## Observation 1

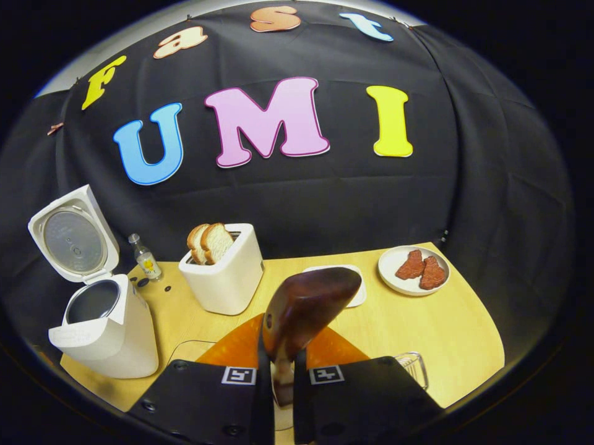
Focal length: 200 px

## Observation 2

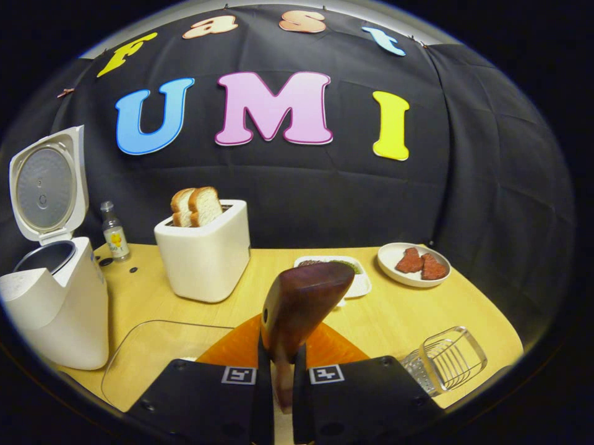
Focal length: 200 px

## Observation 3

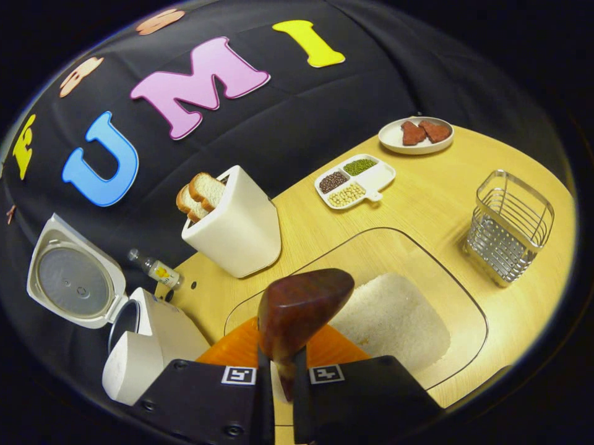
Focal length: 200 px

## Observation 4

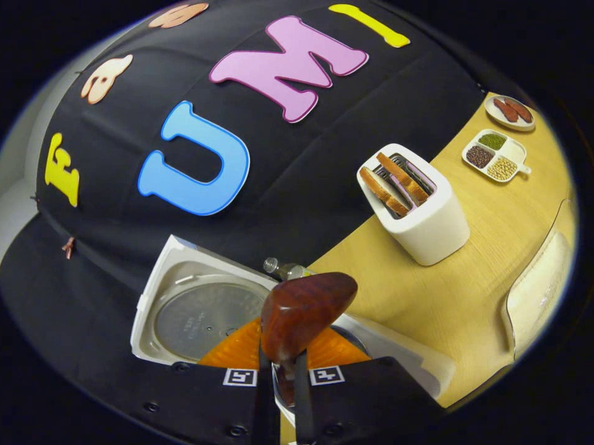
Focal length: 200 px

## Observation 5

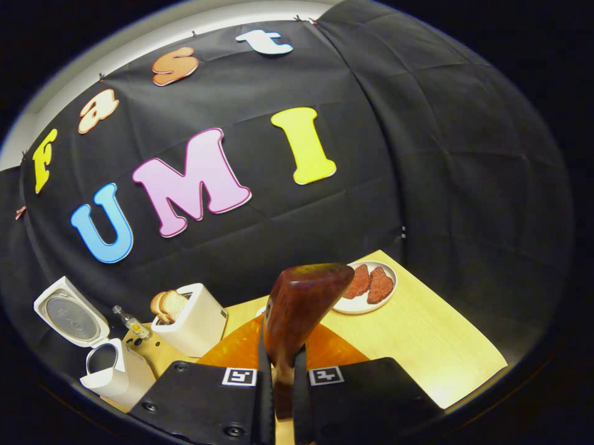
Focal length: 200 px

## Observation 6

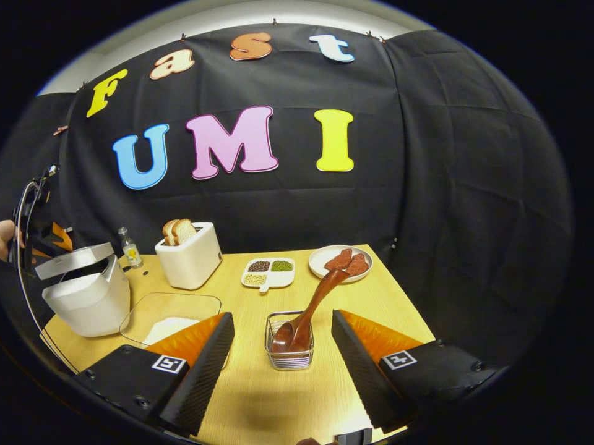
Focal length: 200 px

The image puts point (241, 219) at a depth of 78cm.
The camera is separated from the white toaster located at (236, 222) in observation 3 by 30cm.
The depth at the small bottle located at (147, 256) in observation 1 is 48cm.
